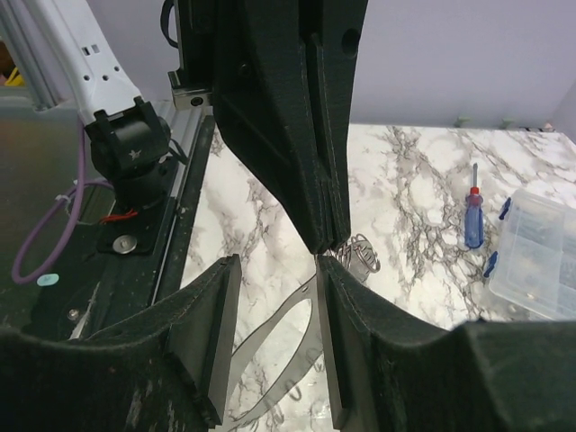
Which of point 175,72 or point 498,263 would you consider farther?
point 498,263

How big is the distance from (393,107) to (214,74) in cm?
65.6

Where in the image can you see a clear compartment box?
(540, 256)

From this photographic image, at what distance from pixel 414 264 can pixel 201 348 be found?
41.8cm

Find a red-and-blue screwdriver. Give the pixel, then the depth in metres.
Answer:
[472, 216], 0.508 metres

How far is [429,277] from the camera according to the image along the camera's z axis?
1.465ft

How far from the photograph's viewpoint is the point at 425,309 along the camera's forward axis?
41.5 centimetres

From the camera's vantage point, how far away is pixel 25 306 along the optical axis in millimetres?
389

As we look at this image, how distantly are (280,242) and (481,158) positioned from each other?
1.377 feet

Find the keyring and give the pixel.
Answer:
[362,253]

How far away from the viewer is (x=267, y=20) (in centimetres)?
11.0

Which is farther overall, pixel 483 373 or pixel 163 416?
pixel 163 416

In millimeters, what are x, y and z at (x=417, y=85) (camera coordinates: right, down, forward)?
(253, -265, 702)

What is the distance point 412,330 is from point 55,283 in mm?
457

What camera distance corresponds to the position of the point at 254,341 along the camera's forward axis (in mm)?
376

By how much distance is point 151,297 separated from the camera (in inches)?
16.18

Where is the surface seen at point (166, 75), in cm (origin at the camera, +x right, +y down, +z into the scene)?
(-24.0, -27.6, 67.5)

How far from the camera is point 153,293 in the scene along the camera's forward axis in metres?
0.414

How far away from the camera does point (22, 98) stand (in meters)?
0.689

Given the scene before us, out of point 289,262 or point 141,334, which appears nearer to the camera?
point 141,334
